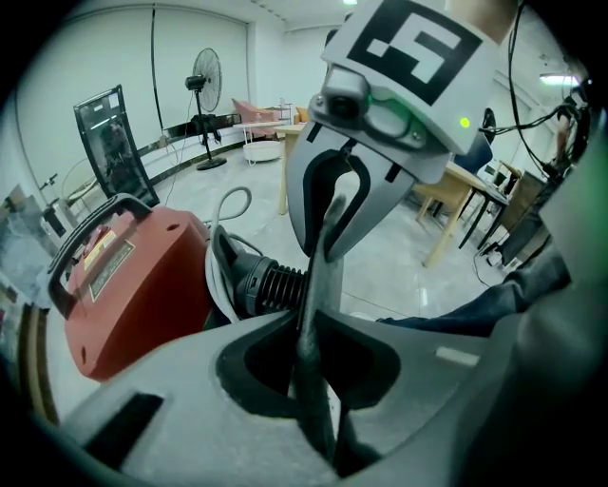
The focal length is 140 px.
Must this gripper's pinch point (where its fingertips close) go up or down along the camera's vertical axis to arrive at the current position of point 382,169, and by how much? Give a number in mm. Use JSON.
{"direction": "up", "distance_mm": 102}

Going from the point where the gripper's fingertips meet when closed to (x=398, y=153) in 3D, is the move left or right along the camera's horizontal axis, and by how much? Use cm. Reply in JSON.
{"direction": "right", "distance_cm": 5.5}

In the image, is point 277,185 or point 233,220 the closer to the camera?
point 233,220

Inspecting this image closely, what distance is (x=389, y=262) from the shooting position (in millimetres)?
640

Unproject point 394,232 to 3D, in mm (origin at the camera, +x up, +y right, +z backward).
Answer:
(41, 555, -794)

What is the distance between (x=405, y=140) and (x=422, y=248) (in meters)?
0.90

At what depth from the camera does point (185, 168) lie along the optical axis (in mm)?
1624

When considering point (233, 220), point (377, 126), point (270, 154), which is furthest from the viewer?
point (270, 154)

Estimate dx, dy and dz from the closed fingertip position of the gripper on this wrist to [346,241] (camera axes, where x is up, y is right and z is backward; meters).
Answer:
(0.052, 0.027, -0.007)

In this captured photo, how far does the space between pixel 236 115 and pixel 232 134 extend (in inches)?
22.29

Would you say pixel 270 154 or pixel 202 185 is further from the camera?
pixel 270 154

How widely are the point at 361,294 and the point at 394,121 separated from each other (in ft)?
1.89

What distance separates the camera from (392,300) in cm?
50.9

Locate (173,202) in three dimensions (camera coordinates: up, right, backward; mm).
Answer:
(325, -1145, -973)

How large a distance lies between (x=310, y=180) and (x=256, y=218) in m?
0.78

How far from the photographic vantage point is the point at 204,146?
5.804ft

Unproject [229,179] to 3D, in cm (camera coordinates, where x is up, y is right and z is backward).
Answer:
(58.9, -73.5, -125.2)

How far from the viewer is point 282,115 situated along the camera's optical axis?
109.65 inches

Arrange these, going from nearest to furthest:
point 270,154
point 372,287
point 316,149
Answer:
point 316,149
point 372,287
point 270,154

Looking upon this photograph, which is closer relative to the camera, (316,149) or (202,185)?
(316,149)

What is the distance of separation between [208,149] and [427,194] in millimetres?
2309

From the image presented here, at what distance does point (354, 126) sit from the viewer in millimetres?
81

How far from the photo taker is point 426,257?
2.163 ft

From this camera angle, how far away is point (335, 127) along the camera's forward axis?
0.290 ft

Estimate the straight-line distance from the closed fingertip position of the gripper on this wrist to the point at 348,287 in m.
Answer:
0.49

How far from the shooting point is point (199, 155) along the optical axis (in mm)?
1761

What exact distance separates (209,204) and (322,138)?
111.0 centimetres
